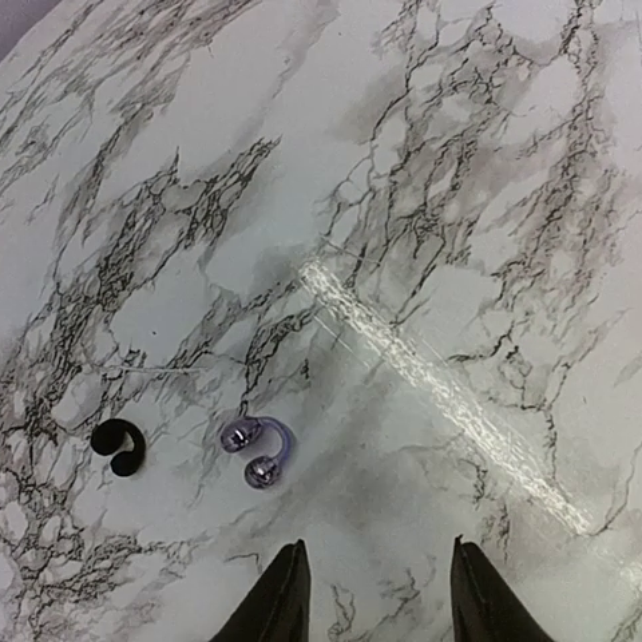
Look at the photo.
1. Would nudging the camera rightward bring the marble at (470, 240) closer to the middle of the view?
Yes.
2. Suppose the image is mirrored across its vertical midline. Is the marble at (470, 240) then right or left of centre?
Left.
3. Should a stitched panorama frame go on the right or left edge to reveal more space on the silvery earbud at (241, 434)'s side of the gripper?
Left.
